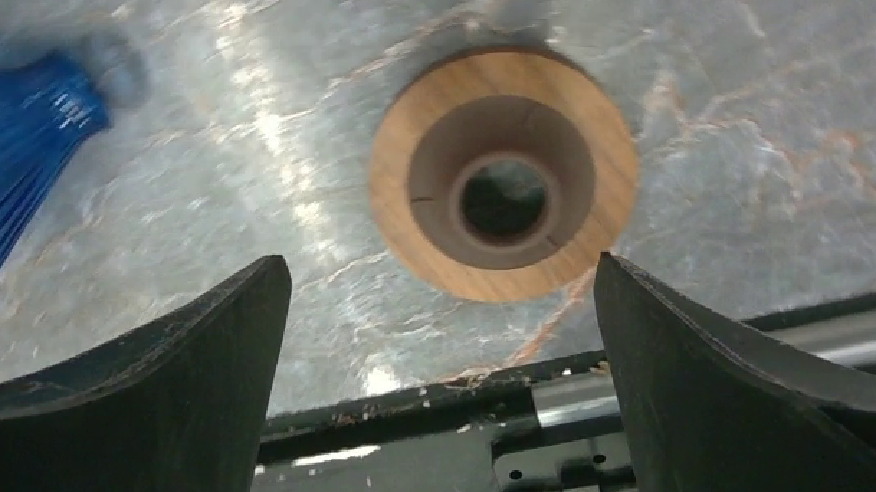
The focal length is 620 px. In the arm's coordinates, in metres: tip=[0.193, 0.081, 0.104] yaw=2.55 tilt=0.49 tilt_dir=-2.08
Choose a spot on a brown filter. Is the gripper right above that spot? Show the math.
Brown filter: at (504, 160)
Going straight down, the gripper lands at: (451, 169)
Gap right in the image: about 0.018 m
Gap up in the image: about 0.004 m
Image right, in the arm's axes = (cos(yaw), sin(yaw)) = (cos(2.55), sin(2.55)) = (-0.830, 0.558)
Image up, in the arm's axes = (-sin(yaw), cos(yaw)) = (-0.558, -0.830)
Move = gap right * image right + gap up * image up = 0.018 * (-0.830, 0.558) + 0.004 * (-0.558, -0.830) = (-0.017, 0.007) m
Target = tip + move = (0.193, 0.081) + (-0.017, 0.007) = (0.176, 0.088) m
Distance to move = sqrt((-0.017)^2 + 0.007^2) = 0.018 m
Lined up (within 0.02 m)? 0.018 < 0.02, so yes
